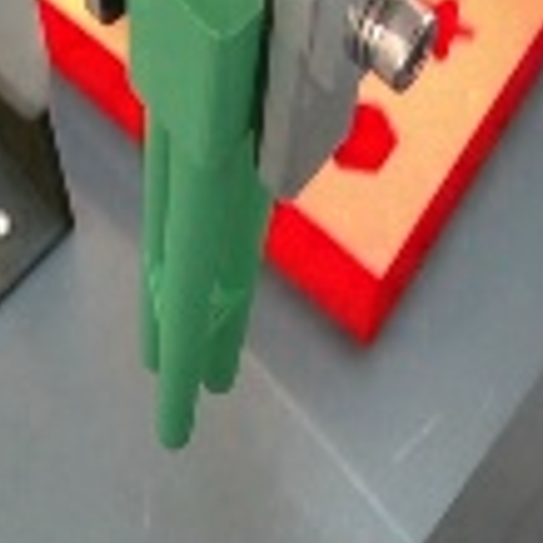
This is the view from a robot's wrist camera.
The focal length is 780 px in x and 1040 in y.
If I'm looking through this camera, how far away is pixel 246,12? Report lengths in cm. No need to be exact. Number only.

11

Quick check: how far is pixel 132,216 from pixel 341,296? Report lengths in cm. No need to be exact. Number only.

12

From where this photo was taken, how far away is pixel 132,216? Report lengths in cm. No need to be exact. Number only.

41

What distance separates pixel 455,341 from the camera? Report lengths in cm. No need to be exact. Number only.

39

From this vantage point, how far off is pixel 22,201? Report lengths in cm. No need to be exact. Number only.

41

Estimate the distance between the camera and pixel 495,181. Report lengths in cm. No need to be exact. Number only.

43

